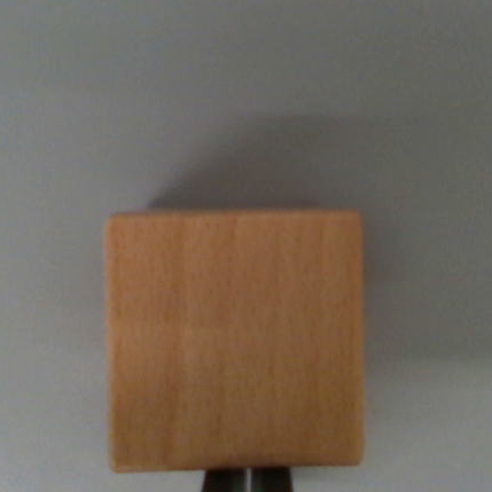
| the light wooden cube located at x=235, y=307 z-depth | 11.8 cm |
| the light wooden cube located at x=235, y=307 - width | 4.3 cm |
